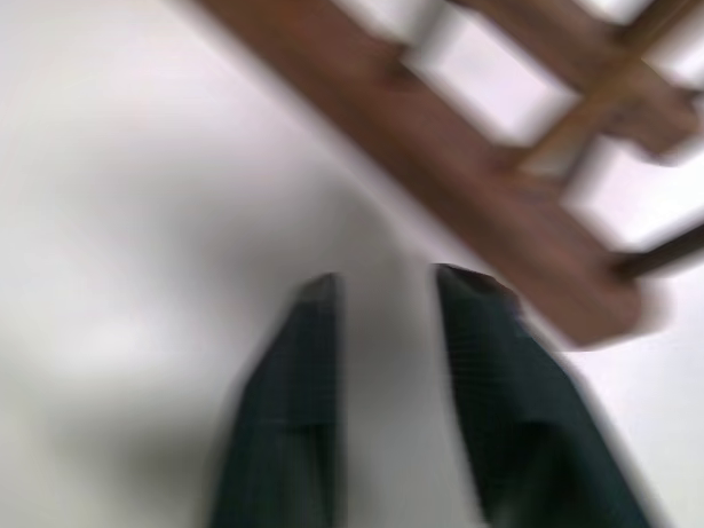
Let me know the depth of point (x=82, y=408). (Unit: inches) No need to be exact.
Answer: approx. 3 in
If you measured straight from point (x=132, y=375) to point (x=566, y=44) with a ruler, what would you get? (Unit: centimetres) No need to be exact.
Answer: approx. 11 cm
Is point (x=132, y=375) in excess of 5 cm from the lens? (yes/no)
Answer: yes
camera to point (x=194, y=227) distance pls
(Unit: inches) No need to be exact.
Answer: approx. 4 in
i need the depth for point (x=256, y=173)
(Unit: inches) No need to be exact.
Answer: approx. 5 in
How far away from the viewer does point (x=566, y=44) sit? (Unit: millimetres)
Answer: approx. 83 mm
